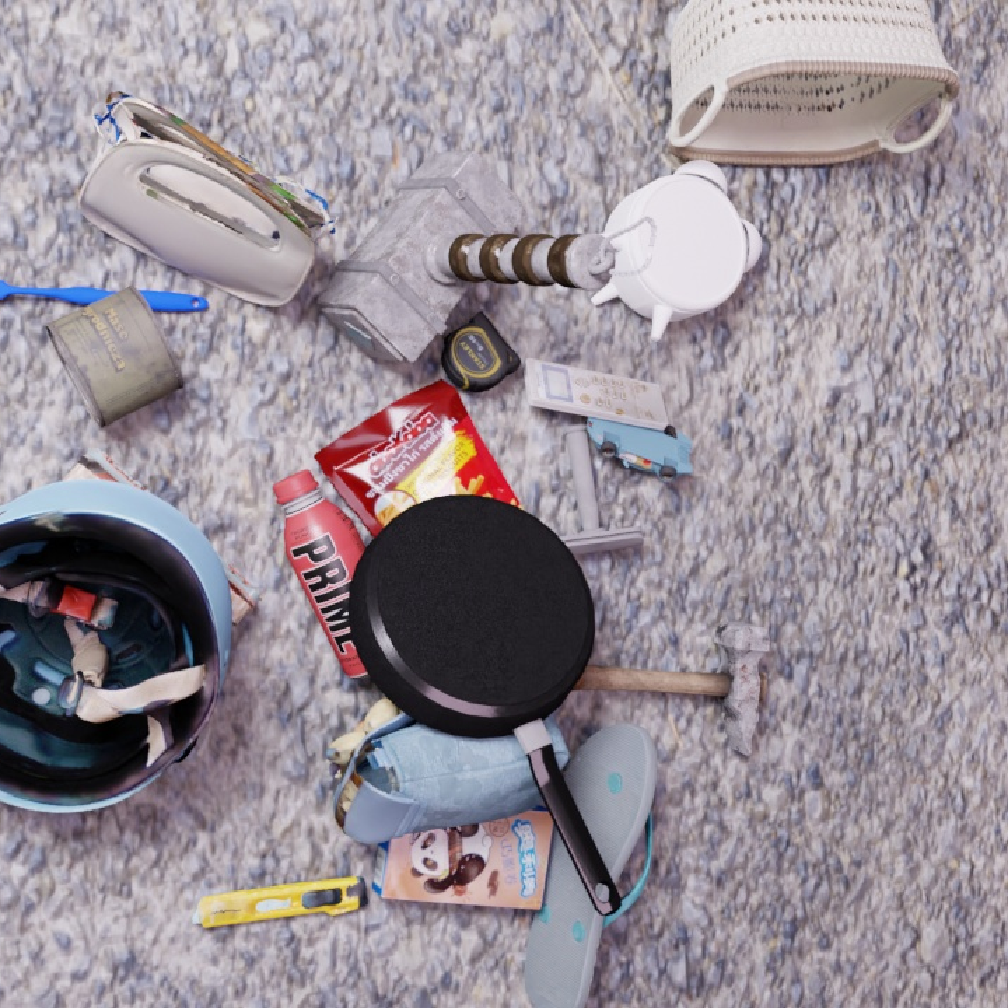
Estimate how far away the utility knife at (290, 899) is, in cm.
108.7
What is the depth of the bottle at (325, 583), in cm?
107.5
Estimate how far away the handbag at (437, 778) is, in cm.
105.6
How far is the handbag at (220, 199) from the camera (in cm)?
97.7
